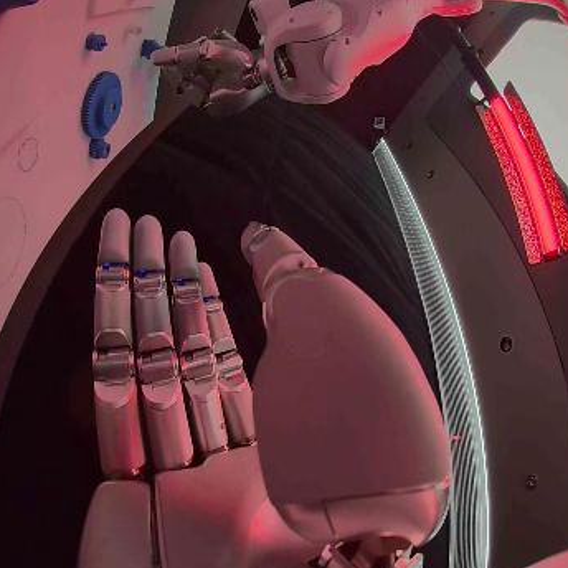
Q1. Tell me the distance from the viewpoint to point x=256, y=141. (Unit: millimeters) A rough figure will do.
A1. 1026 millimetres

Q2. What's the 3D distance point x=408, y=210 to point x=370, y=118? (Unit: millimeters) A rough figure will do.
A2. 1416 millimetres

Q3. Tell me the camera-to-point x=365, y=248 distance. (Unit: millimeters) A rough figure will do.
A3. 1168 millimetres

